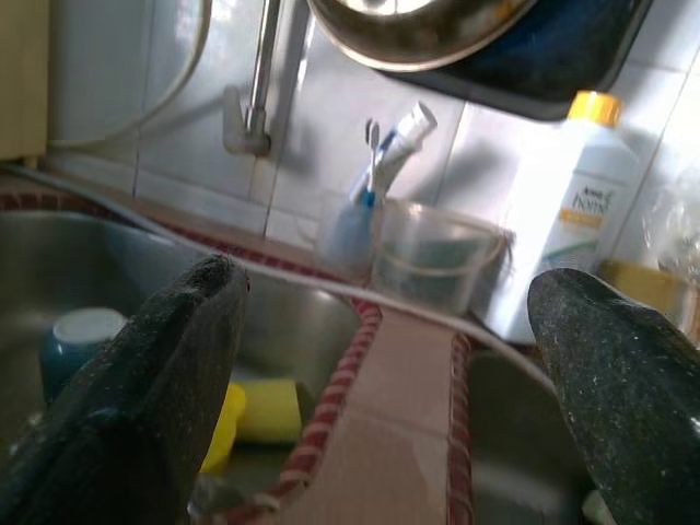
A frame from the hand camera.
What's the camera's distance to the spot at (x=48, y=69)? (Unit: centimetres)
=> 56.1 cm
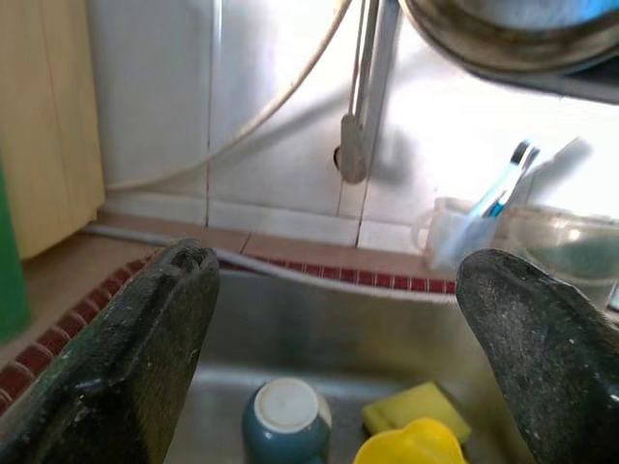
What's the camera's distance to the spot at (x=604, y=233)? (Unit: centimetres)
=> 35.7 cm
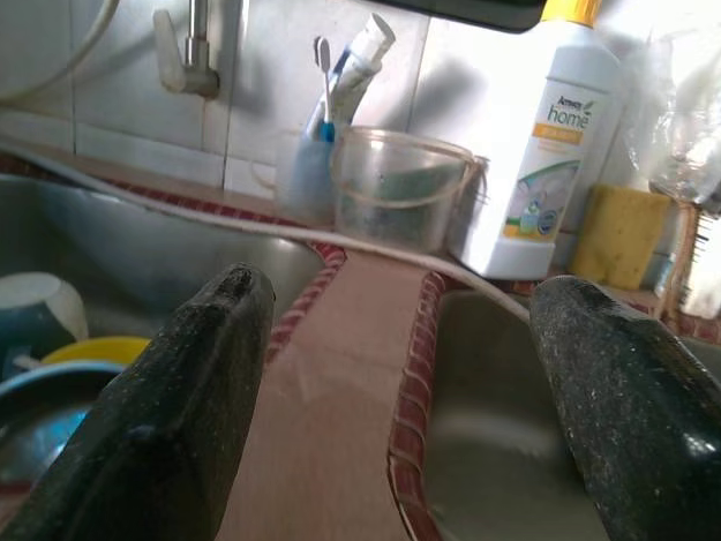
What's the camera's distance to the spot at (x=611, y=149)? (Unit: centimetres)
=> 43.4 cm
